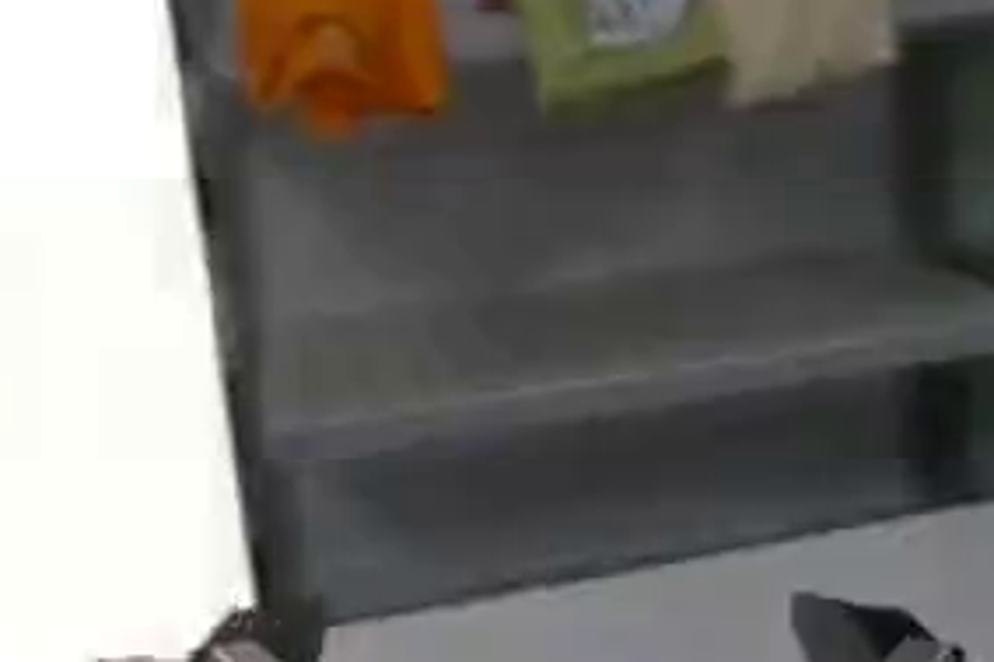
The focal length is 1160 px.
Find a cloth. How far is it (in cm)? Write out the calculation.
Position in the image: (344, 61)
Opposite edges: (243, 61), (440, 31)
Apparent span = sqrt((440 - 243)**2 + (61 - 31)**2) = 199 px
Real span ~ 18.0 cm
Distance = focal length * real span / apparent span = 1160 * 18.0 / 199 = 104.9 cm
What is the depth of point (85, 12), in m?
1.527
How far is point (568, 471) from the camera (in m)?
1.553
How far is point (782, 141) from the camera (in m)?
1.553
